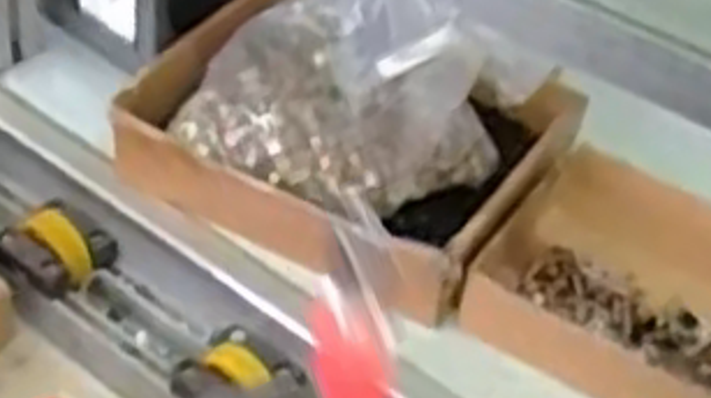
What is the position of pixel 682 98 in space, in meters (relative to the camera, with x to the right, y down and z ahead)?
(0.119, -0.036, 0.543)

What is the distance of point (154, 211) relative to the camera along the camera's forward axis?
86.8cm

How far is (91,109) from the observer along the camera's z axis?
965 mm

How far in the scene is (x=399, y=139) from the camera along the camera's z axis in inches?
32.25

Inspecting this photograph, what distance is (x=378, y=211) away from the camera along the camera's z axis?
31.83 inches

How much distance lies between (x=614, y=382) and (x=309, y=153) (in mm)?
204

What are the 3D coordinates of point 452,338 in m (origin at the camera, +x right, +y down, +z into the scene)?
(0.052, 0.075, 0.787)

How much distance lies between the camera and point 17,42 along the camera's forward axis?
951mm

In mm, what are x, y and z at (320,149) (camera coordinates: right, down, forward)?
(-19, -27, 806)

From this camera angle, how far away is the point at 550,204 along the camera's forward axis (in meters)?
0.85

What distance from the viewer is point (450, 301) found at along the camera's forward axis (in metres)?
0.80

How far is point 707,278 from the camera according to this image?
2.691 feet

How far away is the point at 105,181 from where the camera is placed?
2.873 feet

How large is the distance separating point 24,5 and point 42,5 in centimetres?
4.6

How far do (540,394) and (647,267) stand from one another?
112mm

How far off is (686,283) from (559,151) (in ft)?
0.35

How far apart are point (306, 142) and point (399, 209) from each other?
6.3cm

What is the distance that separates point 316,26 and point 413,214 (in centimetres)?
13.3
